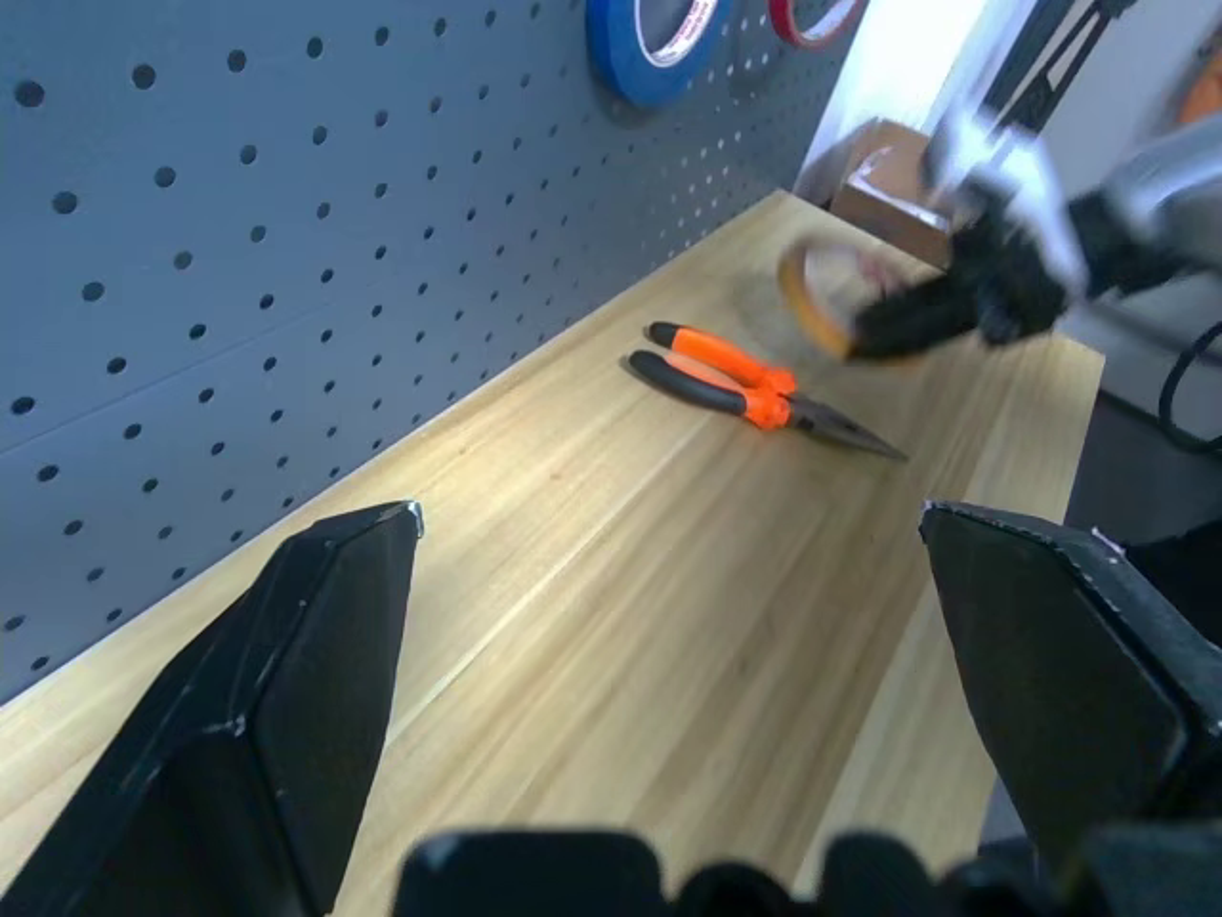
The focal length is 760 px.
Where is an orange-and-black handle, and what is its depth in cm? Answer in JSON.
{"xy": [760, 405], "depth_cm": 40.9}
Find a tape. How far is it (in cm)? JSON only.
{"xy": [652, 77], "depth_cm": 32.7}
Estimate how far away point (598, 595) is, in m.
0.318
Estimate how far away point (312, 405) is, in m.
0.285
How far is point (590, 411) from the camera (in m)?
0.392
